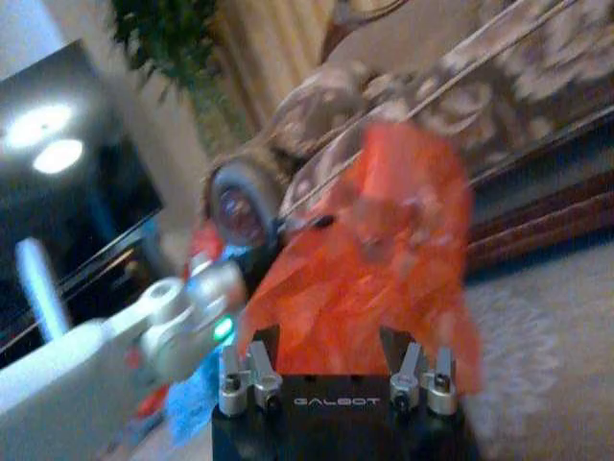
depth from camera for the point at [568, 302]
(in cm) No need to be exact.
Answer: 69
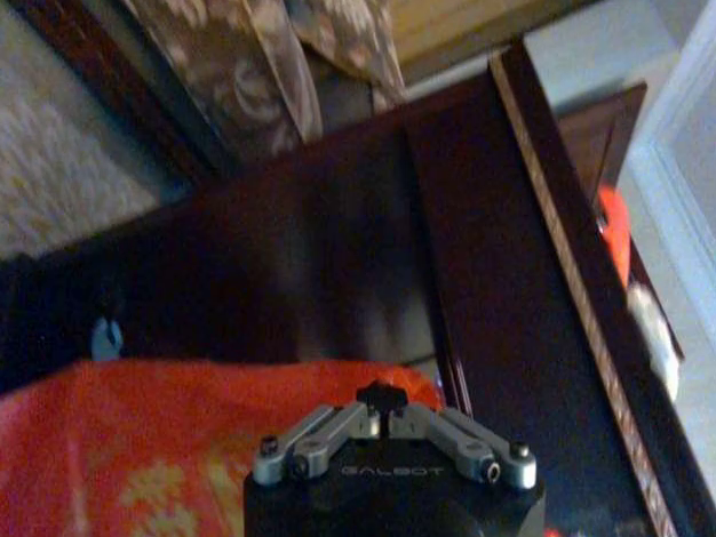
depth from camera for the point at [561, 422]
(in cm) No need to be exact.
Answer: 35
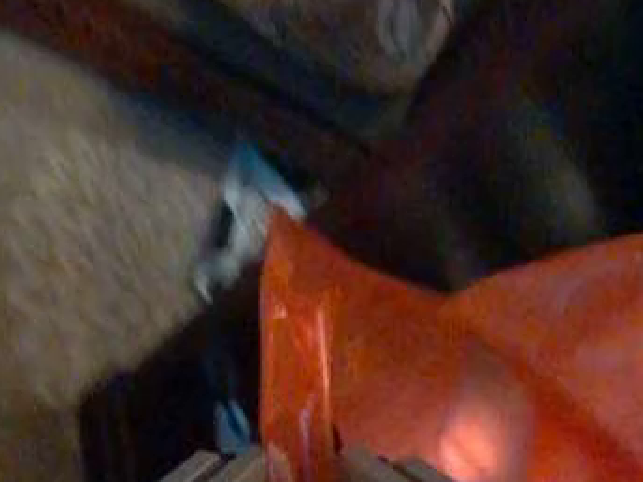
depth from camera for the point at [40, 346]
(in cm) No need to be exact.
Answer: 64
